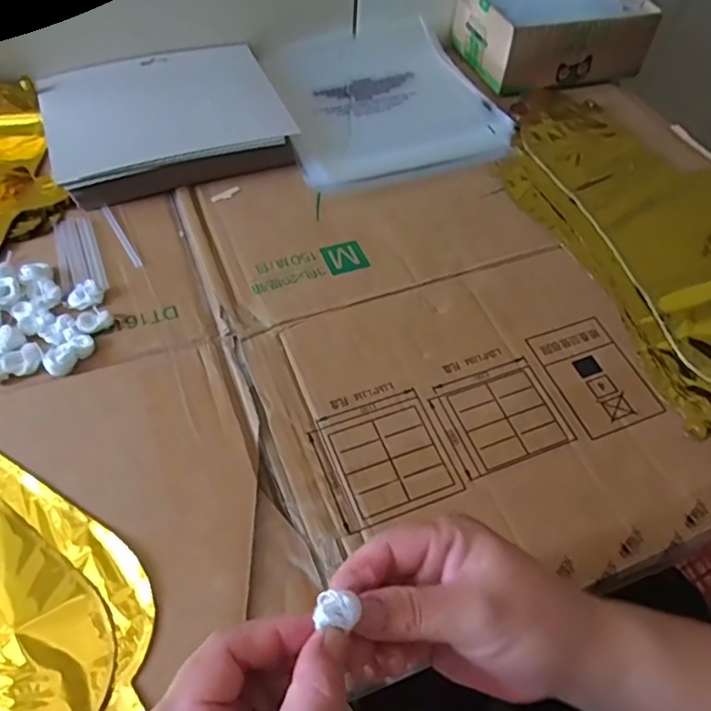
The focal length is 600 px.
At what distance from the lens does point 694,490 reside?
394mm

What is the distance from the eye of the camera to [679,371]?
0.45m

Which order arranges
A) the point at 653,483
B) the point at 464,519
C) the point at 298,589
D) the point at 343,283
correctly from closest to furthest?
the point at 464,519, the point at 298,589, the point at 653,483, the point at 343,283

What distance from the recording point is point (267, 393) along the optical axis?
41.6cm

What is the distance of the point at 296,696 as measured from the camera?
0.696ft

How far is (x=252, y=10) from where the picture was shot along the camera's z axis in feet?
2.04

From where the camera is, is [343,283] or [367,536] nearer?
[367,536]

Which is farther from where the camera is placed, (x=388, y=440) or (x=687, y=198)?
(x=687, y=198)

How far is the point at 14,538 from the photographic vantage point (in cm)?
34.5

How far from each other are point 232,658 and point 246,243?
1.152ft

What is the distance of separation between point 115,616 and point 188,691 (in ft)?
0.45

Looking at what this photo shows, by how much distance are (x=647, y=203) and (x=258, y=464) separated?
1.778ft

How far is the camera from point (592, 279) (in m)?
0.49

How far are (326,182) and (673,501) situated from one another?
0.38 meters

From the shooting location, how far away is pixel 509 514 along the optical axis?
14.78 inches

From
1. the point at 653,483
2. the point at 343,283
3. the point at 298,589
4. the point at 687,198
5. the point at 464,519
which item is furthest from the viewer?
the point at 687,198

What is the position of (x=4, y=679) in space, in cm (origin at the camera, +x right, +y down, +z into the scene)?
(-17.8, 16.4, 30.3)

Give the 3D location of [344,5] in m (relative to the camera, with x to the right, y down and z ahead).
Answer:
(-0.012, -0.380, 0.650)

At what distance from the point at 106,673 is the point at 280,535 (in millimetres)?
113

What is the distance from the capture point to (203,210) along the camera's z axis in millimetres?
526

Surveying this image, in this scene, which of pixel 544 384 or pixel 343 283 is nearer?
pixel 544 384

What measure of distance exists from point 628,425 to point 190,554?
0.999ft

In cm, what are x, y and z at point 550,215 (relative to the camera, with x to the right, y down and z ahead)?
(17.5, -12.6, 53.5)
